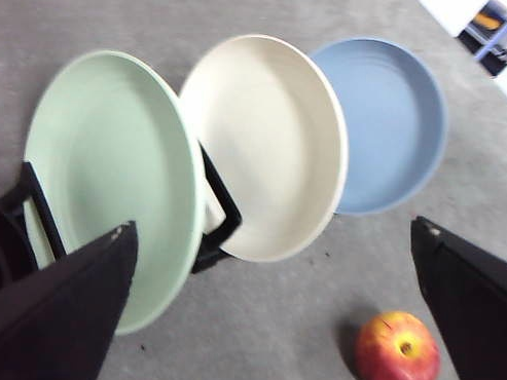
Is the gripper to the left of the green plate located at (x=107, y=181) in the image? No.
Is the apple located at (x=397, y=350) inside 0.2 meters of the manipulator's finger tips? No.
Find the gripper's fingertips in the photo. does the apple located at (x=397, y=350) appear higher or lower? Lower.
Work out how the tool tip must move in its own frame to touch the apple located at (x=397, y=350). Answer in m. right 0.107; down 0.245; forward 0.205
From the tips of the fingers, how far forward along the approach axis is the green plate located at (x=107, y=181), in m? 0.216
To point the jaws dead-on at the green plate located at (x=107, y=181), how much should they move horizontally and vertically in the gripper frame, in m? left 0.131; down 0.086
